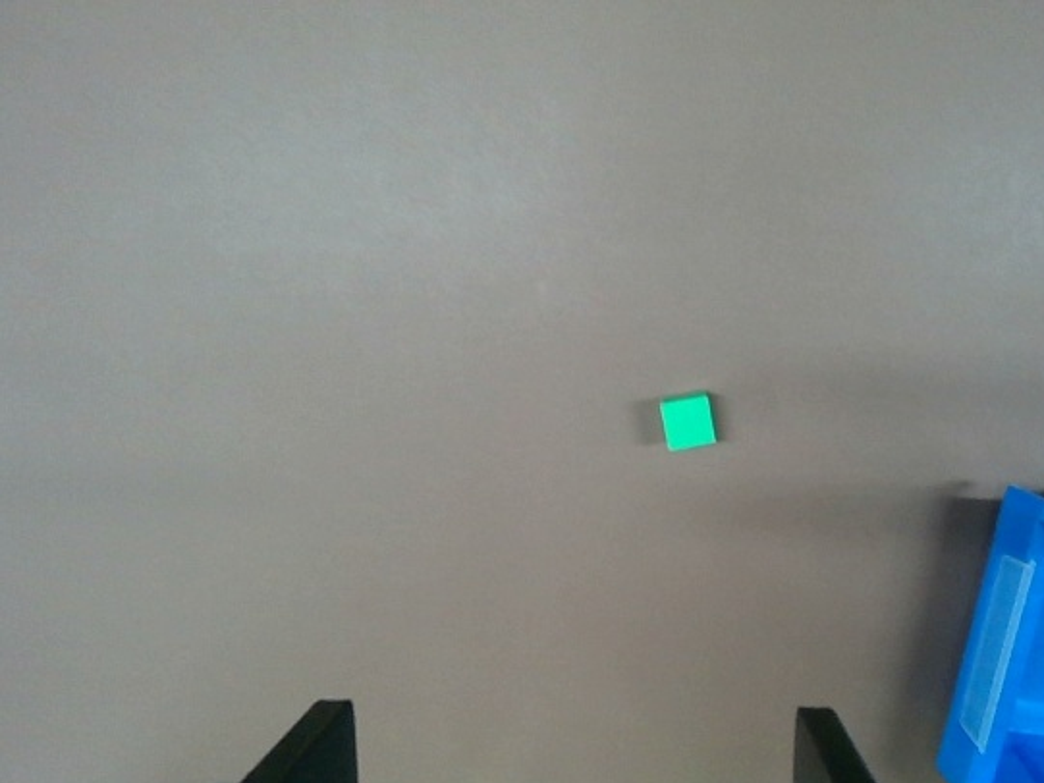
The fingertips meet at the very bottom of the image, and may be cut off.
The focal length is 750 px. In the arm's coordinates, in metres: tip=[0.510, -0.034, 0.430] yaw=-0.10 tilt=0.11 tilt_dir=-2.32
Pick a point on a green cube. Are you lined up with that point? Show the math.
Green cube: at (684, 413)
Going straight down, the gripper lands at: (647, 453)
Gap right in the image ≈ 0.028 m
Gap up in the image ≈ 0.033 m
Image right, in the arm's axes = (cos(yaw), sin(yaw)) = (cos(-0.10), sin(-0.10)) = (0.995, -0.100)
Image up, in the arm's axes = (-sin(yaw), cos(yaw)) = (0.100, 0.995)
Move = gap right × image right + gap up × image up = 0.028 × (0.995, -0.100) + 0.033 × (0.100, 0.995) = (0.031, 0.030) m
Target = tip + move = (0.510, -0.034) + (0.031, 0.030) = (0.541, -0.004) m
Length of the move = √(0.031² + 0.030²) = 0.043 m
Lined up (within 0.02 m)? 0.043 ≥ 0.02, so no
